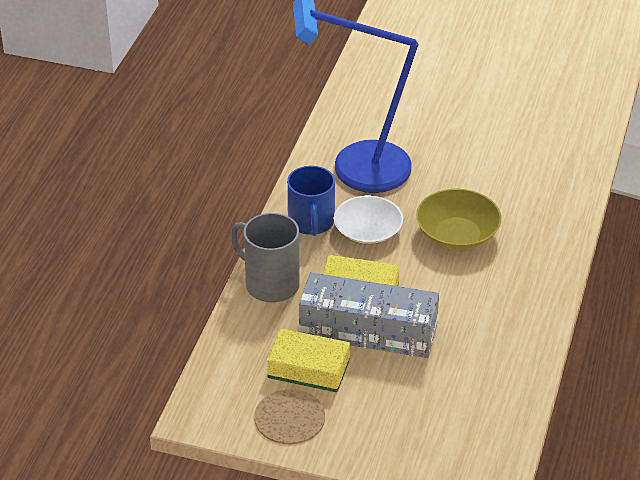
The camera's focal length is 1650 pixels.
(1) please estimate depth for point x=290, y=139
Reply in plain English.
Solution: From the lens, point x=290, y=139 is about 4.23 m away.
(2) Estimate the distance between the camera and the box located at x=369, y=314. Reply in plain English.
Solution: Along the camera's viewing axis, the box located at x=369, y=314 is 2.38 m out.
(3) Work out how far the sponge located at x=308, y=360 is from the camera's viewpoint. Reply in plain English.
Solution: The sponge located at x=308, y=360 has a depth from the camera of 2.36 m.
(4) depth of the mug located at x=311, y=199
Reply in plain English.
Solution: The camera sees the mug located at x=311, y=199 at a depth of 2.56 m.
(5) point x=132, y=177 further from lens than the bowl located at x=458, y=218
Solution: Yes.
